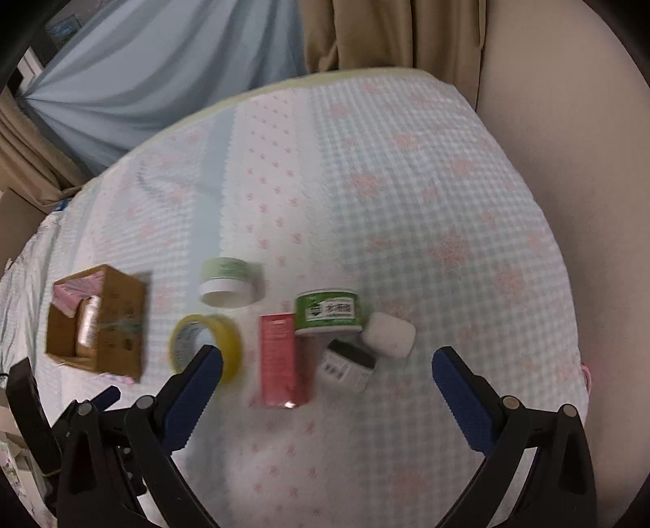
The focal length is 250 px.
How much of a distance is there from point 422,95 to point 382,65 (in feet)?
0.73

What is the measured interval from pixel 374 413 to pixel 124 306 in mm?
390

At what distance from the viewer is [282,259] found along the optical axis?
1.078 feet

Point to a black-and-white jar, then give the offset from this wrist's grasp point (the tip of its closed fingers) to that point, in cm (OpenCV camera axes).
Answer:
(345, 364), offset (1.9, 4.7, 9.4)

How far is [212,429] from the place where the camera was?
0.26 meters

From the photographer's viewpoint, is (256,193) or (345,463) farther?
(256,193)

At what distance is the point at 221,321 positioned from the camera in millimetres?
317

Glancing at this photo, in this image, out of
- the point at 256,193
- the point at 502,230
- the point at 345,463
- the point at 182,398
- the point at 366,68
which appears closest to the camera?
the point at 182,398

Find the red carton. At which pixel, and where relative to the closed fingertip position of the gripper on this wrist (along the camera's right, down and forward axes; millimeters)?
(280, 360), offset (-47, 53, 120)

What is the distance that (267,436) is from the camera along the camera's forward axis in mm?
252

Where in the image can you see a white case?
[388, 335]

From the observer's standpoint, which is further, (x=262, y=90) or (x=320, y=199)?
(x=262, y=90)

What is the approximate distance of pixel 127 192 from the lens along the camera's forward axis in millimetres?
482

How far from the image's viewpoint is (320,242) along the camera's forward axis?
32.6cm

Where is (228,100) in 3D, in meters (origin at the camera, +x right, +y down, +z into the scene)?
(-0.261, -0.478, 0.526)

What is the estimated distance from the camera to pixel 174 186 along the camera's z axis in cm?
43.6

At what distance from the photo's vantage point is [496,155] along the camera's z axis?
1.084 feet

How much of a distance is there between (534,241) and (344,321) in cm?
30.2

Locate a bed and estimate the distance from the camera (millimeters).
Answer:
(427, 171), 335 millimeters

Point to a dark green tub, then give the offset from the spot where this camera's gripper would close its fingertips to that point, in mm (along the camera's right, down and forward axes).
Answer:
(327, 313), offset (2, 0, 105)

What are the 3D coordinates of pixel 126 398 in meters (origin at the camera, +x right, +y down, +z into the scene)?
(-0.348, 0.217, 0.295)

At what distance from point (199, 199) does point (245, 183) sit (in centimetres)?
9.9
